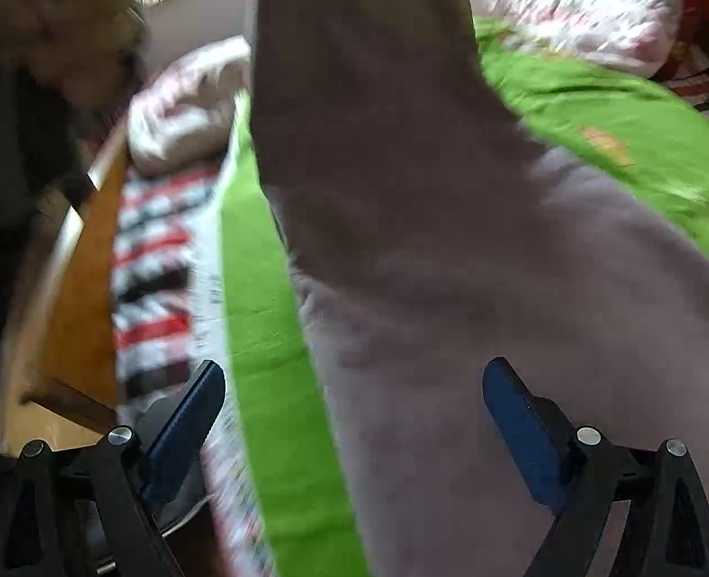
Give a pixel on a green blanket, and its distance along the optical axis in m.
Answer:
(631,119), 0.199 m

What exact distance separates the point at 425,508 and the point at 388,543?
0.059 ft

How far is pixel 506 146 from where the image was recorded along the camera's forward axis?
191 millimetres

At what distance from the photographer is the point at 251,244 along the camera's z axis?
0.191 m

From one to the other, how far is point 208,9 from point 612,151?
196.4 cm

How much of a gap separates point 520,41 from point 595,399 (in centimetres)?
40.9

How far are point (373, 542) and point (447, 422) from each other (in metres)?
0.052

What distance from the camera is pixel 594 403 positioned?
0.338 feet

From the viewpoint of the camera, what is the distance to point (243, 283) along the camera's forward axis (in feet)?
0.582

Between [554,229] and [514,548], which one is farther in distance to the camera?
[554,229]

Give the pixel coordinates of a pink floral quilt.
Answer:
(575, 6)

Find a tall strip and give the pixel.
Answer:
(351,12)

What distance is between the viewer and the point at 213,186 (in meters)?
0.597

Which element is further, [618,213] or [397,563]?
[618,213]

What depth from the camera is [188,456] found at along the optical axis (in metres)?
0.074

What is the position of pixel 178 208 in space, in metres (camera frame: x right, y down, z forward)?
(-0.323, -0.143, 0.567)

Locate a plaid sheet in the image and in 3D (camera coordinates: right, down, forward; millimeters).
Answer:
(154, 249), at (-339, -63, 517)

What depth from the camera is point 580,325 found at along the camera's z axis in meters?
0.121

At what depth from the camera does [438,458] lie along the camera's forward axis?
0.108m

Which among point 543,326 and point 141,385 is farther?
point 141,385

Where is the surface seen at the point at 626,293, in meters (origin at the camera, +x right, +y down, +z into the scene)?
(0.124, 0.004, 0.122)
